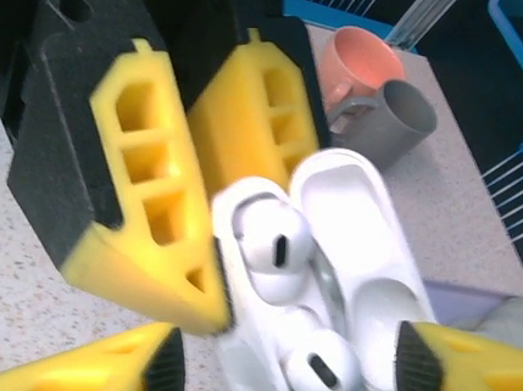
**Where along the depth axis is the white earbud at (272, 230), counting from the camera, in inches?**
About 3.8 in.

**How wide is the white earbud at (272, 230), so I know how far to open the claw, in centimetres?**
Something like 1.5 cm.

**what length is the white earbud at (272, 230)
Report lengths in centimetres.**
It's 2.2 cm long.

